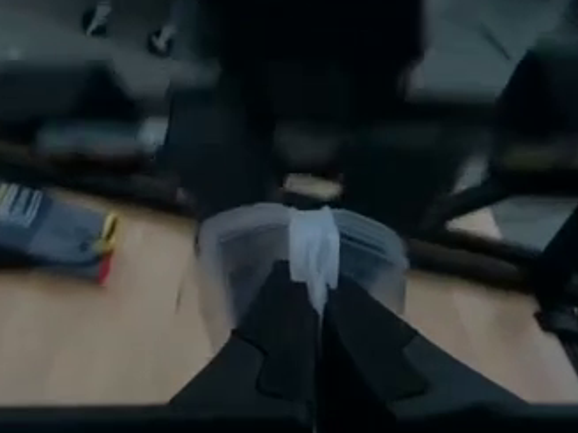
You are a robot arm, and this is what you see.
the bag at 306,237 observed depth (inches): 4.2
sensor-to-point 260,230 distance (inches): 5.4
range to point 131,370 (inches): 17.5
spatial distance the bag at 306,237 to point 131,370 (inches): 14.8
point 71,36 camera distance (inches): 98.6
